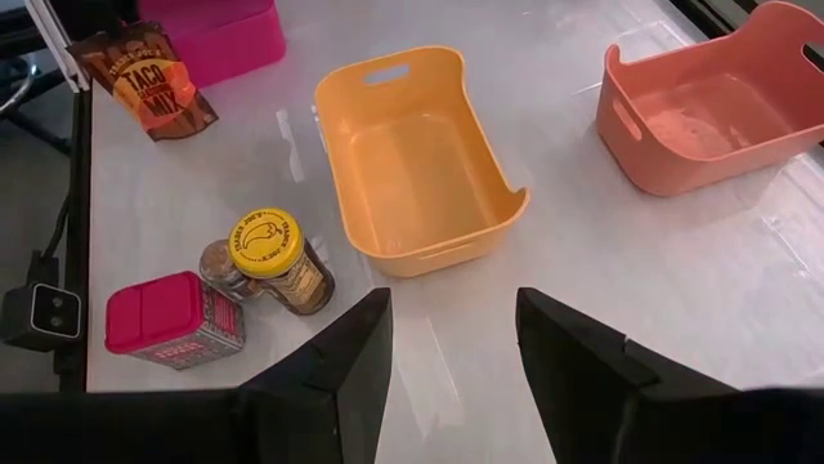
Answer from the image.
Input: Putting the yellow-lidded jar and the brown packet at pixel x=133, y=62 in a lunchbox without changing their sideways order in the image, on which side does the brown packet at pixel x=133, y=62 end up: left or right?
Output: Left
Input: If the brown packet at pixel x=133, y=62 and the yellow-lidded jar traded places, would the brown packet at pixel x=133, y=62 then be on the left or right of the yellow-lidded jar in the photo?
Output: Right
